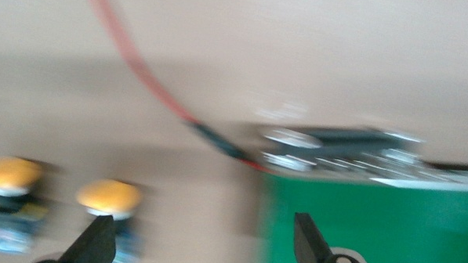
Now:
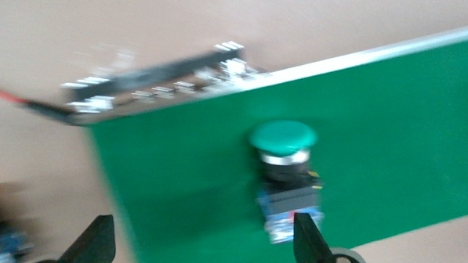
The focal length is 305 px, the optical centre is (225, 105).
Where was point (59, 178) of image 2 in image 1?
[192, 196]
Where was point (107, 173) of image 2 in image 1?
[275, 221]
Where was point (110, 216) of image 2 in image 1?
on the gripper
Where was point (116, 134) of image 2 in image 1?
[299, 192]
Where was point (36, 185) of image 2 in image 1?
[170, 195]
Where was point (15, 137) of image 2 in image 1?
[170, 150]
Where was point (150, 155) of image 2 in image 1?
[318, 217]
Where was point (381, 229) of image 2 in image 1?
out of view
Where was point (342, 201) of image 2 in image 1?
out of view
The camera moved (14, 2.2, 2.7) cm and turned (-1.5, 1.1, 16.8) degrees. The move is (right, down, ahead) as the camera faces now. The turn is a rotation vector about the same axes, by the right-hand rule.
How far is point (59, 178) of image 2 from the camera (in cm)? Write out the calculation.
Match in image 1: (192, 196)
Lens distortion: small
Without the rotation = (192, 196) rotated by (1.5, -1.1, -16.8) degrees = (213, 194)
Shift in x = 213 - 59 = 154 px
Pixels from centre = 213 - 225 = -12 px
Depth = (focal length · move right - pixels from centre · move ahead) / shift = (305 · 14 - (-12) · 2.7) / 154 = (4270 - (-32.4)) / 154 = 4302.4 / 154 = 27.9 cm
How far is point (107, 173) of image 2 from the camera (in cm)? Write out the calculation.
Match in image 1: (275, 221)
Lens distortion: small
Without the rotation = (275, 221) rotated by (1.5, -1.1, -16.8) degrees = (298, 193)
Shift in x = 298 - 107 = 191 px
Pixels from centre = 298 - 225 = 73 px
Depth = (focal length · move right - pixels from centre · move ahead) / shift = (305 · 14 - 73 · 2.7) / 191 = (4270 - 197.1) / 191 = 4072.9 / 191 = 21.3 cm
